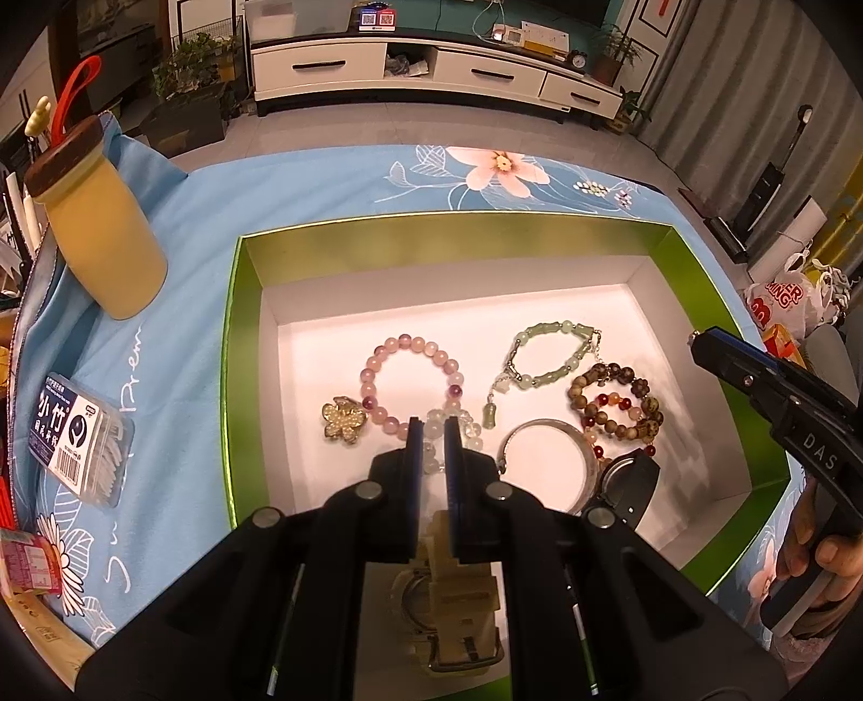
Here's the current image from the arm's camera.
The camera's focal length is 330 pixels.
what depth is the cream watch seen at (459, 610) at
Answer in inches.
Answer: Somewhere near 3.1 inches.
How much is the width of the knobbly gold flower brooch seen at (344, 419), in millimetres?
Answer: Somewhere near 21 millimetres.
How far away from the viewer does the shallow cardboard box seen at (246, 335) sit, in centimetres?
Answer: It's roughly 11.7 centimetres from the lens.
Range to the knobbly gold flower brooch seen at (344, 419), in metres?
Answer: The camera is 0.148 metres from the knobbly gold flower brooch seen at (344, 419).
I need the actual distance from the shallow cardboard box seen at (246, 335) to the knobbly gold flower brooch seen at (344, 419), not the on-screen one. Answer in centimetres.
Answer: I'd say 6.0 centimetres.
